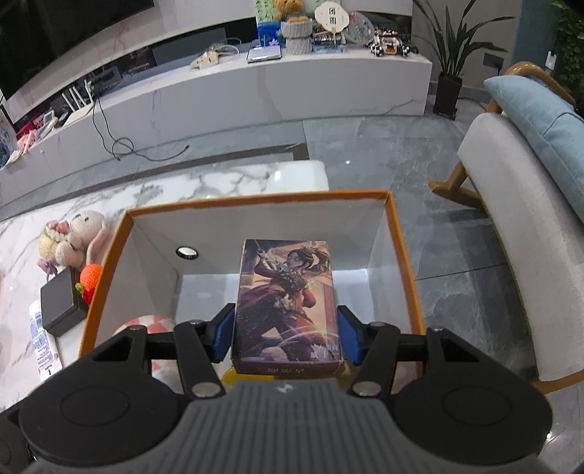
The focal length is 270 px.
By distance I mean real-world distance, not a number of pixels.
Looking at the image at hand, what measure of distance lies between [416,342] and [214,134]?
1.290 meters

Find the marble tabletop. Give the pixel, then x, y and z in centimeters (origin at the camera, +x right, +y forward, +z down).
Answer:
(219,182), at (-9.8, 37.9, -9.1)

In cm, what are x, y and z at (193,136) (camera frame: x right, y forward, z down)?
(-45.4, 119.2, -52.9)

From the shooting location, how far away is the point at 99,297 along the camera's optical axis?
0.532 ft

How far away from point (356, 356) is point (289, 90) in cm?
118.4

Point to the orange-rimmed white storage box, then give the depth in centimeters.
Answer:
[402,255], 16.2 centimeters

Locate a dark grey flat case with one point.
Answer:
[60,303]

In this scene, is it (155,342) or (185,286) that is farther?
(185,286)

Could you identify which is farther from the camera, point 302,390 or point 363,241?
point 363,241

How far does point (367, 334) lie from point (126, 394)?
0.082 meters

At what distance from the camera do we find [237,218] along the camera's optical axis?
0.212 m

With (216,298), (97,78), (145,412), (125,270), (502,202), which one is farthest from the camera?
(97,78)

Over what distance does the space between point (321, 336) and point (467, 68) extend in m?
1.795

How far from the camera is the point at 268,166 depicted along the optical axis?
1.273ft

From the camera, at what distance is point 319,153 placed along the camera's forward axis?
102.0cm

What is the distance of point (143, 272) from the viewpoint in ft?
0.729

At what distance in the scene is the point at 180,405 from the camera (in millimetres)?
51

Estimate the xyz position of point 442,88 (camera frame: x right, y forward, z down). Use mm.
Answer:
(768, 1027, -781)

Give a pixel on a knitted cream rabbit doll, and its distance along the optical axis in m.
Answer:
[73, 237], 0.288 m

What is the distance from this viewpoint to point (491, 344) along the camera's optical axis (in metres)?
0.552

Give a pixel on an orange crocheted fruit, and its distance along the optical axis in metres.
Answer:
(91, 277), 0.266 metres

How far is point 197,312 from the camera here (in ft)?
0.886
